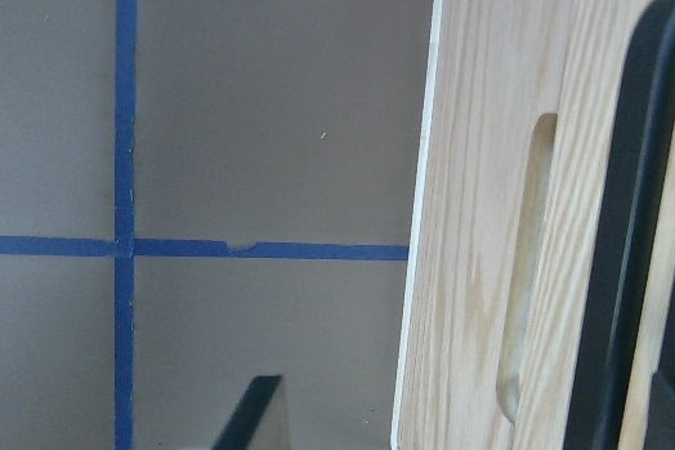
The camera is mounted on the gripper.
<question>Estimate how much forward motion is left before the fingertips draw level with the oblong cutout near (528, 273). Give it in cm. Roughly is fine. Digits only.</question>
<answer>9</answer>
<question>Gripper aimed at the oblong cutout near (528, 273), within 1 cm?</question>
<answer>No</answer>
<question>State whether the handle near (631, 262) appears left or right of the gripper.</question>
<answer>right</answer>
